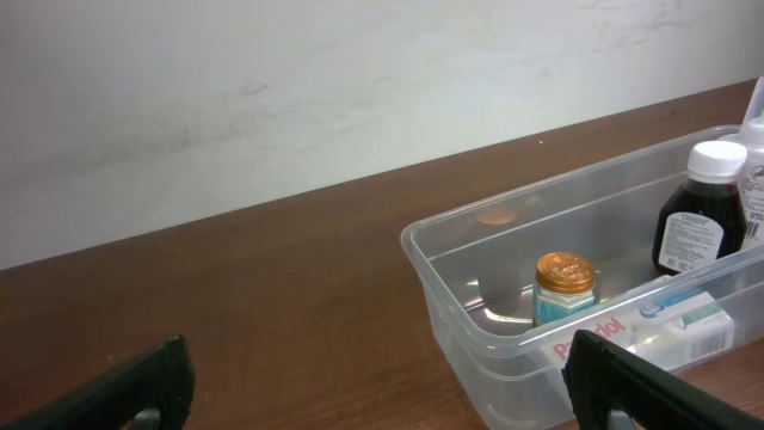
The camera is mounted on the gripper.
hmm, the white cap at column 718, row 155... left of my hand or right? Right, as far as I can tell.
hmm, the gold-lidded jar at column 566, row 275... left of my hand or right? Right, as far as I can tell.
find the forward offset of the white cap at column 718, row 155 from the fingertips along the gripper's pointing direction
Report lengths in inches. 7.4 inches along the approach axis.
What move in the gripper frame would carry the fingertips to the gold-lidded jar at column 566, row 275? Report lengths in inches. It's 5.2 inches right, 3.5 inches down and 6.4 inches forward.
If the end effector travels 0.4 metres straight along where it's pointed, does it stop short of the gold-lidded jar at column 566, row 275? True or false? False
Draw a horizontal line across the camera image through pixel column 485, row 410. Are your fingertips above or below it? The fingertips appear above pixel column 485, row 410 in the camera image.
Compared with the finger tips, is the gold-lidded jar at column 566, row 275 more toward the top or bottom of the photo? The gold-lidded jar at column 566, row 275 is nearer the top of the photo than the finger tips.
